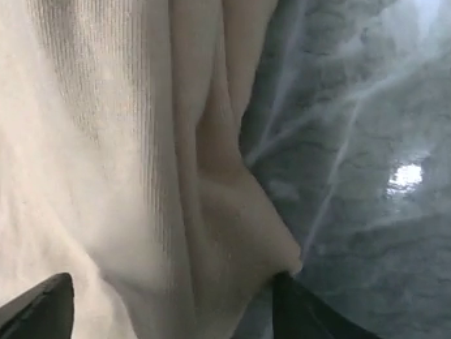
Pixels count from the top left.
What is the distance that the fingertips are from the tan cloth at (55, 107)? I need it in mm. A rough figure will do.
roughly 63 mm

